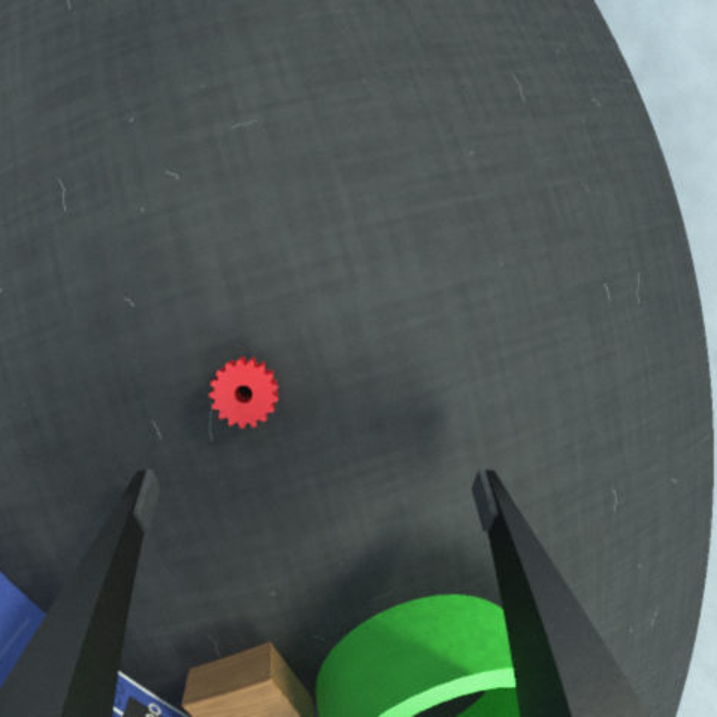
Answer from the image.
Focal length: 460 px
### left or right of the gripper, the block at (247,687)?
Left, I think.

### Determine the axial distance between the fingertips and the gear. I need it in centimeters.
1.4cm ahead.

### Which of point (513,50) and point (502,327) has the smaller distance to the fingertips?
Point (502,327).

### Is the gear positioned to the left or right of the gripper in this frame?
Going by the photo, left.

